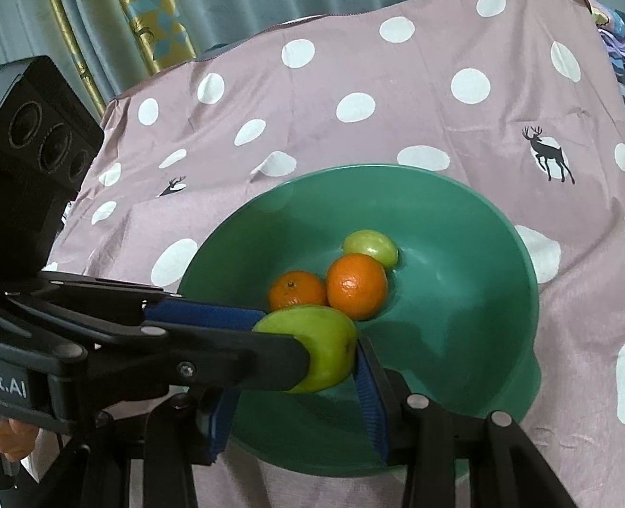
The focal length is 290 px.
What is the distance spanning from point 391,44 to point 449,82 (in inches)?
5.28

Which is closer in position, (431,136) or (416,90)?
(431,136)

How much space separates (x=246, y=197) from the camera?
326mm

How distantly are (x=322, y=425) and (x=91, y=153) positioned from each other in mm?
203

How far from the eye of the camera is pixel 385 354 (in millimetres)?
185

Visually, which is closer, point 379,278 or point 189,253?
point 379,278

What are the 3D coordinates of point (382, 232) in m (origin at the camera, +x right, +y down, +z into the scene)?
(0.058, -0.019, 0.237)

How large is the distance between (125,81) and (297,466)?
1255 millimetres

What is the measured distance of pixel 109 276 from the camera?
1.105 feet

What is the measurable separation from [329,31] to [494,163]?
0.408m

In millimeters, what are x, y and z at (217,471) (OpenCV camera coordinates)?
(-55, 128, 129)

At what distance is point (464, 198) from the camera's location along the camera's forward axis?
172mm

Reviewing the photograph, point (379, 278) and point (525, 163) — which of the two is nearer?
point (379, 278)

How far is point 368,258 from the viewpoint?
0.641 feet

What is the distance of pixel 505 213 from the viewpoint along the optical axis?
253 mm

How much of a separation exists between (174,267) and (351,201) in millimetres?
215

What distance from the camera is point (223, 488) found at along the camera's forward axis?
123 mm

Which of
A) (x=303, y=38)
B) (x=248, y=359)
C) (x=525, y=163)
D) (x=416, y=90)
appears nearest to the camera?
(x=248, y=359)

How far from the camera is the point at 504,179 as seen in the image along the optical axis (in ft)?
0.946

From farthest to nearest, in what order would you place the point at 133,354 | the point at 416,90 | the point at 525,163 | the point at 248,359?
the point at 416,90, the point at 525,163, the point at 248,359, the point at 133,354

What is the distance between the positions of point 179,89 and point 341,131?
0.408 metres

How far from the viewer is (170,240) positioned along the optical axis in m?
0.348

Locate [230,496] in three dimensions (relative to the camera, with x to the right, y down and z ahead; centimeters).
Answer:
(-4.6, 14.0, 11.9)
